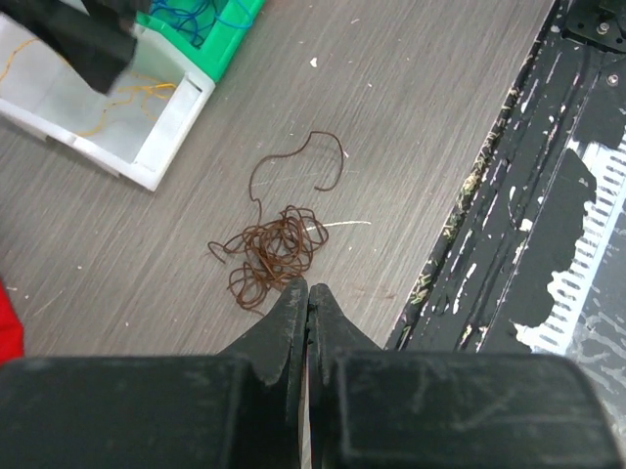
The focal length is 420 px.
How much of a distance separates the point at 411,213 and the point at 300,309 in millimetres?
309

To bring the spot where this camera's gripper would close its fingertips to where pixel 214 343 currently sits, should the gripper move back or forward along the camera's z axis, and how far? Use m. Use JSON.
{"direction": "forward", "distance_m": 0.233}

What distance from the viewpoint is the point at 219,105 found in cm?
43.0

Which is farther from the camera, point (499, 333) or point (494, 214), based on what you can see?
point (494, 214)

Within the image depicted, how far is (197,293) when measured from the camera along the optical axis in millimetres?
392

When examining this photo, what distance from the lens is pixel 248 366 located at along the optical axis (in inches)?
1.63

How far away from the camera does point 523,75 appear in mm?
427

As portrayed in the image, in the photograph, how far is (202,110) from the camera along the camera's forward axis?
16.88 inches

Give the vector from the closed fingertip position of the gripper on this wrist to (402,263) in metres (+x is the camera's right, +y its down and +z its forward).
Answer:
(0.086, 0.008, 0.243)

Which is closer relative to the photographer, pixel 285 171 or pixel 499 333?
pixel 499 333

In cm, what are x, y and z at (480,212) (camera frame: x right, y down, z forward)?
(15.9, -2.1, 39.9)

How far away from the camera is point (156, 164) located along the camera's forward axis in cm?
37.9

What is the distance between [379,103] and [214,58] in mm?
165

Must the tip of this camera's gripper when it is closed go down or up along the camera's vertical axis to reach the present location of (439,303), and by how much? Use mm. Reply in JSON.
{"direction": "down", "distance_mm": 44}

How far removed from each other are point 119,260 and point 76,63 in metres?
0.179

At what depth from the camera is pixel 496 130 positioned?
416 mm

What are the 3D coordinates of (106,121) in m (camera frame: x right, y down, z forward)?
(-0.211, -0.115, 0.428)

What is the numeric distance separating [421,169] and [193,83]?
229 millimetres

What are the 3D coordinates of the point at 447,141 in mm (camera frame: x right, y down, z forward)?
(132, -92, 415)

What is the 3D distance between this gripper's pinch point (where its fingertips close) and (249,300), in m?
0.249

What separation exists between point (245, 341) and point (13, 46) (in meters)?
0.427

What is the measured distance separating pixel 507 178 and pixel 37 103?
18.73 inches

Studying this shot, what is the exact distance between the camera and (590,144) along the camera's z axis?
408 millimetres

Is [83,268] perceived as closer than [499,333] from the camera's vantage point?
No

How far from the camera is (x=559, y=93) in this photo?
42.1 cm
